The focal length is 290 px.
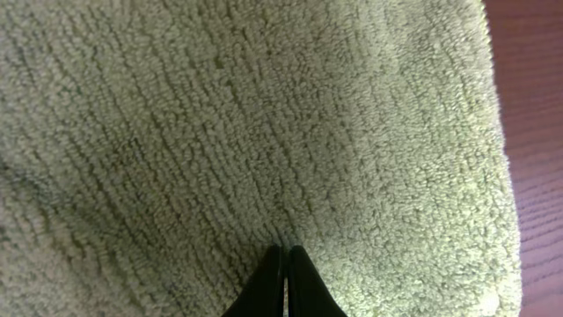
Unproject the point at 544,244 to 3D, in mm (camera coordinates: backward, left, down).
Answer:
(-139, -128, 42)

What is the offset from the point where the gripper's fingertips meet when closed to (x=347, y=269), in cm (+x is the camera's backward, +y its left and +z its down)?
(-0.1, -2.2, 0.3)

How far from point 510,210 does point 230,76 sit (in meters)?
0.12

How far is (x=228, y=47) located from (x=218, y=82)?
10mm

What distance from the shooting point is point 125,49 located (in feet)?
0.23

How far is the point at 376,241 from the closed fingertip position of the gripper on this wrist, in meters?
0.03

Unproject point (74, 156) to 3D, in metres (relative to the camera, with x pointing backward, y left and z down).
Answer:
(-0.071, 0.052, -0.001)

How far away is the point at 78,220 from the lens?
0.241 ft

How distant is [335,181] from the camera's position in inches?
3.61

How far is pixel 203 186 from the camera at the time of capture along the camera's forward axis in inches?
3.21

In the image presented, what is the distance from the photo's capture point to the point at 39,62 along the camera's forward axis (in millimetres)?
66

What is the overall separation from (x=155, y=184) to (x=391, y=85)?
0.258ft

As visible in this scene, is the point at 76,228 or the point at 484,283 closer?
the point at 76,228

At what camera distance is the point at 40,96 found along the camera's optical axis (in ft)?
0.22

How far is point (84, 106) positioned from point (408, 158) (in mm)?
96

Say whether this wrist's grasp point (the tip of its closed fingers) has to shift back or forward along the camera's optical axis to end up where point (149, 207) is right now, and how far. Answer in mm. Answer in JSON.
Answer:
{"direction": "back", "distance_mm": 17}

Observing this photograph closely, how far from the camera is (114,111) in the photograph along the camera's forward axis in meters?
0.07

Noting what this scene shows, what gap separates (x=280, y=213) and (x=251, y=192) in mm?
11

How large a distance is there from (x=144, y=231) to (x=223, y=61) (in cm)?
5.2

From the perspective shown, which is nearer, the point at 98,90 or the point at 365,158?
the point at 98,90

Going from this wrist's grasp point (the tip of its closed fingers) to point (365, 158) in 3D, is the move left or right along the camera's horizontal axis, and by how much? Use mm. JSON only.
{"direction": "right", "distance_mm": 28}

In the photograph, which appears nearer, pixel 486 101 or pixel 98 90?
pixel 98 90

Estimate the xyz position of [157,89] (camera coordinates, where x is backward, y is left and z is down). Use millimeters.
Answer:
(-74, 33, -18)

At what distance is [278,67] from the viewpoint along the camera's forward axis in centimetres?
8.5

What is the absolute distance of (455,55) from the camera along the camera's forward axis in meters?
0.10
